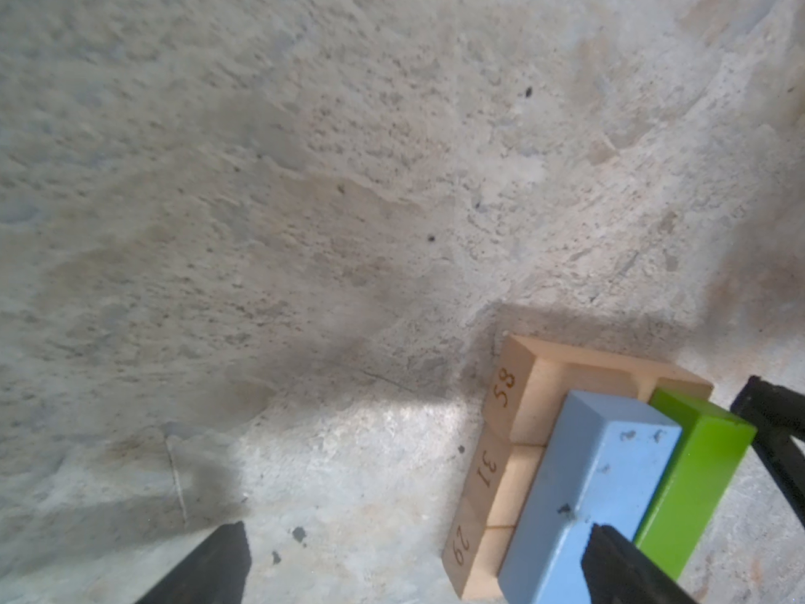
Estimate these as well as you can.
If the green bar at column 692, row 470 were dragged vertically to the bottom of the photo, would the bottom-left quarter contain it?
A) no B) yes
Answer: A
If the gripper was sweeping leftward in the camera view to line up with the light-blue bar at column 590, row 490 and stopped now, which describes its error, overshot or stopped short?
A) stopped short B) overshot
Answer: B
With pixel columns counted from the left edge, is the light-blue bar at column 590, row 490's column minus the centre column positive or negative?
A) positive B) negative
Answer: A
